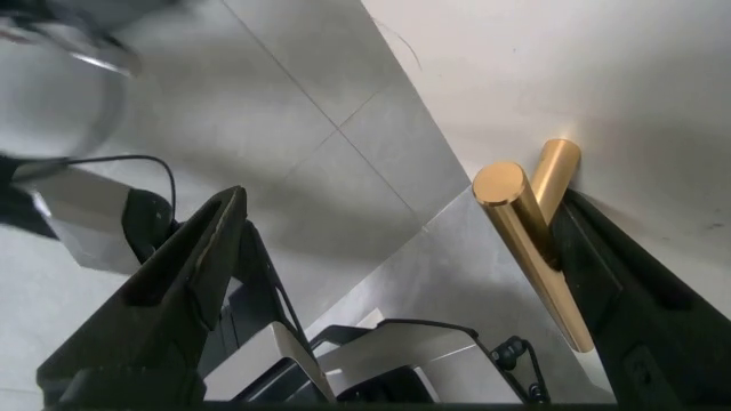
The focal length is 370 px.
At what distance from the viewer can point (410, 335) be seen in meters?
0.71
